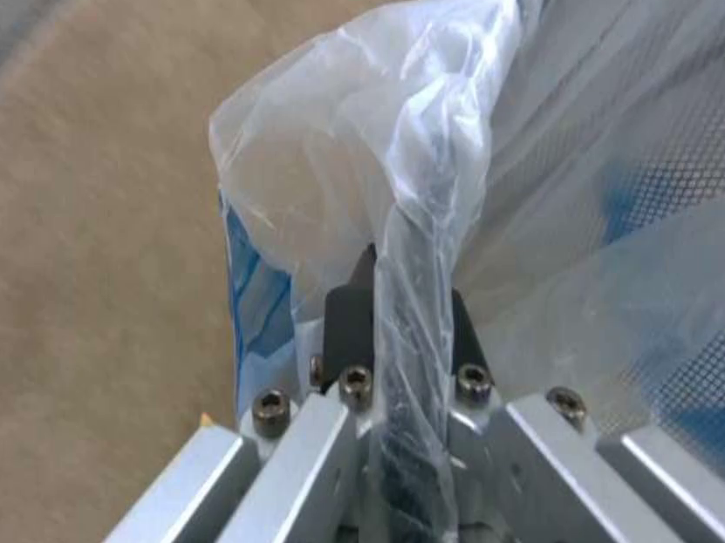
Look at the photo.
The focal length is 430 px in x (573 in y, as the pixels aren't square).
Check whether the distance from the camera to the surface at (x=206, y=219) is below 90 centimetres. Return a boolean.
true
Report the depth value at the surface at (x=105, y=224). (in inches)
14.6 inches
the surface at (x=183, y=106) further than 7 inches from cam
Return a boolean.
true
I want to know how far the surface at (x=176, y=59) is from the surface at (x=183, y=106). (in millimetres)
43 millimetres
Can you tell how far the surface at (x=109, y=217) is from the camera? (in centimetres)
37.5 centimetres
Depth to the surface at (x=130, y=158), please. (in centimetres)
39.5 centimetres
